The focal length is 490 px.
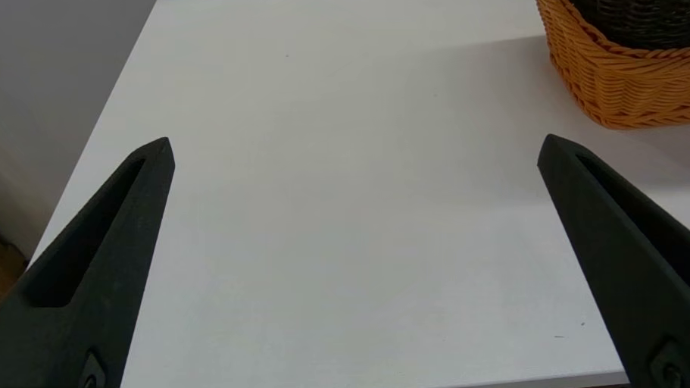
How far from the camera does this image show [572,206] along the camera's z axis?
112 mm

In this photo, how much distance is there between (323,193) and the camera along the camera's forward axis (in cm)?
37.6

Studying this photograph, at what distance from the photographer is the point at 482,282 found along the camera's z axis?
0.312m

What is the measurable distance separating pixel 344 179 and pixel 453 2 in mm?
291

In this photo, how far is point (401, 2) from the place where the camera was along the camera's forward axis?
0.562 m

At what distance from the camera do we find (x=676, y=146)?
369mm

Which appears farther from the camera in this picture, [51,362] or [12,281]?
[12,281]

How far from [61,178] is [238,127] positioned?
630 mm

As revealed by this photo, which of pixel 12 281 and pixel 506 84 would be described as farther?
pixel 12 281

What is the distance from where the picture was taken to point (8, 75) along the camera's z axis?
0.723 meters

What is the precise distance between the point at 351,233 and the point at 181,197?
0.472 feet

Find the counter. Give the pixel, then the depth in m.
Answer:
(320, 195), 0.374 m

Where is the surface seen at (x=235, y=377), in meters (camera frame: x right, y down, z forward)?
(-0.064, 0.107, 0.287)

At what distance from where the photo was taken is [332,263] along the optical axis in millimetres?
333

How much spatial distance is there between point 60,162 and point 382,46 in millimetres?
670

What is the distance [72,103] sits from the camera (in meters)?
0.769

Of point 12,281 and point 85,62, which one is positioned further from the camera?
point 12,281

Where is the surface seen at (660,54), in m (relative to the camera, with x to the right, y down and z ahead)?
(0.206, -0.092, 0.321)
